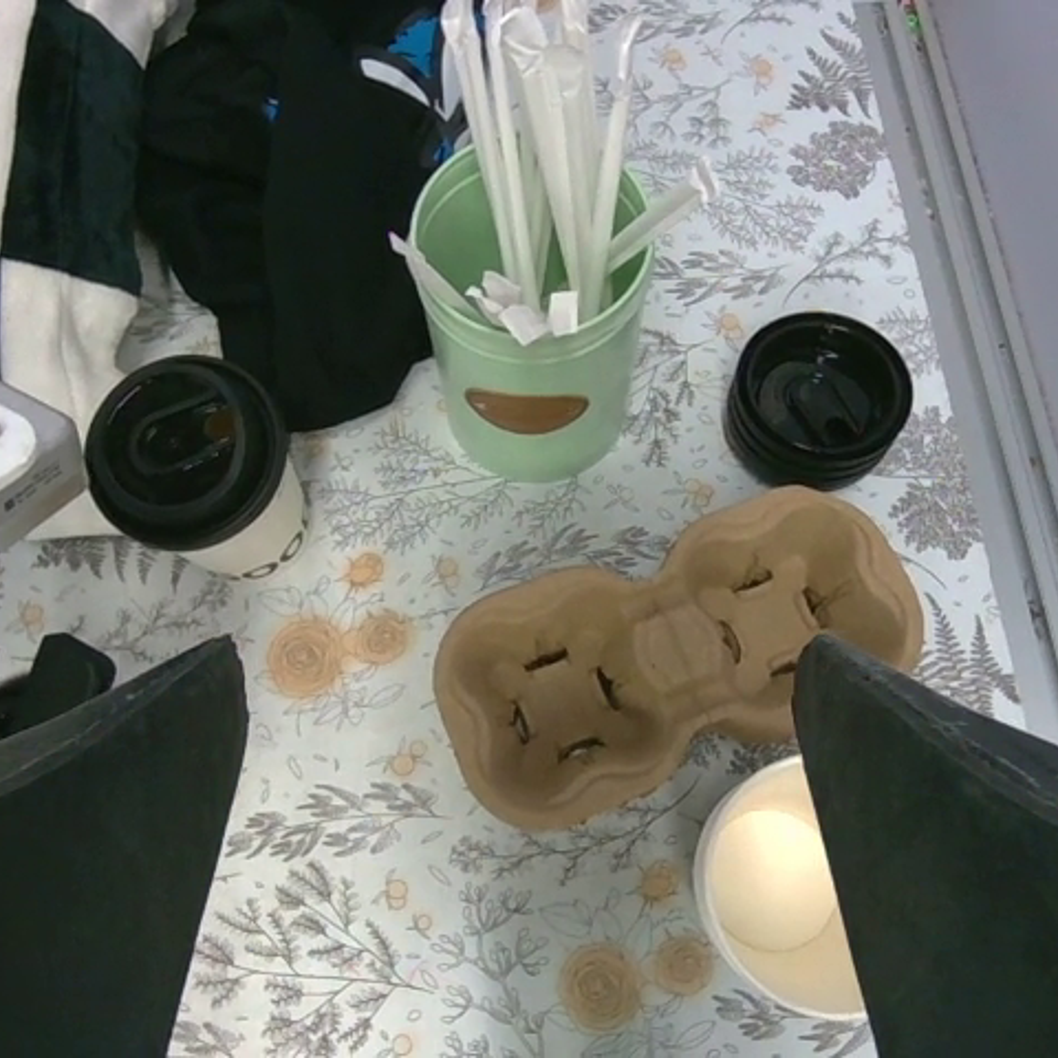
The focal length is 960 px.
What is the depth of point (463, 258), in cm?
45.2
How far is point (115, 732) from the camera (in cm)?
10.3
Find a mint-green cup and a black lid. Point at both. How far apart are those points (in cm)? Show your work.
Mint-green cup: pixel (536, 395), depth ≈ 43.5 cm
Black lid: pixel (186, 441), depth ≈ 41.6 cm
Difference across the image ≈ 15.5 cm
Depth difference = 43.5 − 41.6 = 1.9 cm
Distance = √(difference across the image² + depth difference²) = √(15.5² + 1.9²) = 15.6 cm
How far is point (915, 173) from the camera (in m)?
0.606
